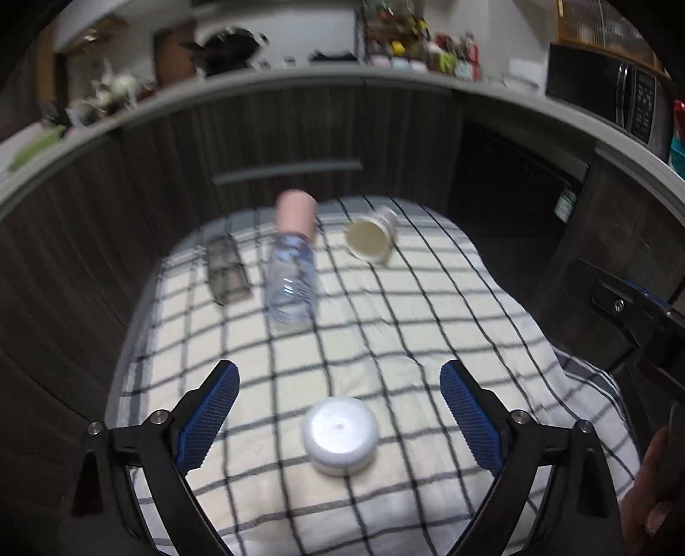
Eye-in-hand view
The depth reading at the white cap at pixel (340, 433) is 17.7 centimetres.
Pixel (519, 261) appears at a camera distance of 67.5 centimetres.
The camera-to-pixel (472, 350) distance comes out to 29.5 centimetres.
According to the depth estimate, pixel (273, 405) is 25.1 centimetres from the camera.
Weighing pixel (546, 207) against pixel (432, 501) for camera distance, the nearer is pixel (432, 501).
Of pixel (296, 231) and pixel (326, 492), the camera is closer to pixel (326, 492).
